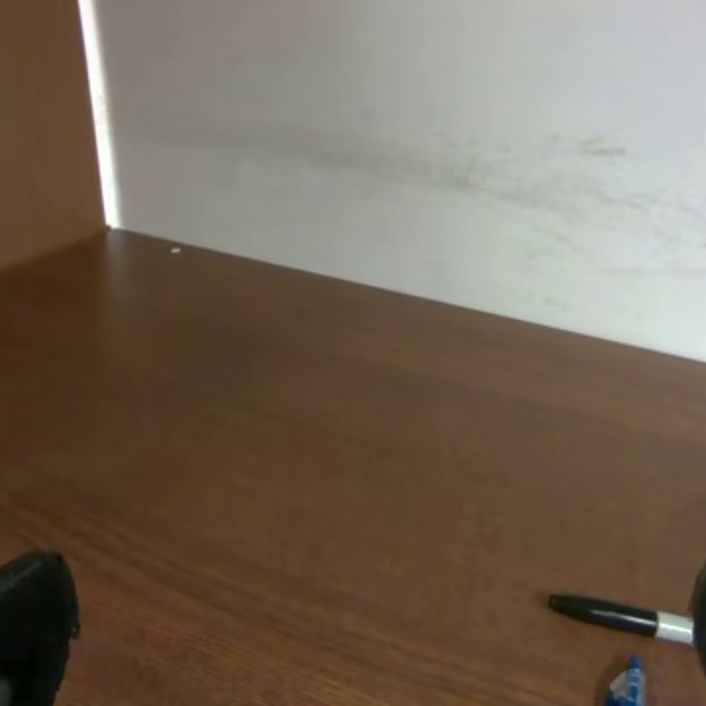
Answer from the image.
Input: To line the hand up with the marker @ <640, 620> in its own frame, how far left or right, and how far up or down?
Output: Right by 121 millimetres and down by 180 millimetres.
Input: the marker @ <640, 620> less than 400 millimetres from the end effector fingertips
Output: Yep.
